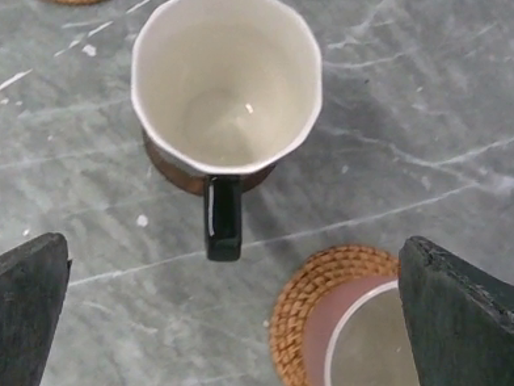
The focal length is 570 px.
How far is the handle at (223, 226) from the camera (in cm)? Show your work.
Physical size ≈ 3.7 cm
Edge pixels: (223, 176), (223, 260)
Apparent size = 260 − 176 = 84 px
Depth = focal length × physical size / apparent size = 570 × 3.7 / 84 = 25.1 cm
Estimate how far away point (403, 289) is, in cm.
14.3
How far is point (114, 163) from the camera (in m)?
0.350
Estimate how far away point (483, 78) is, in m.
0.384
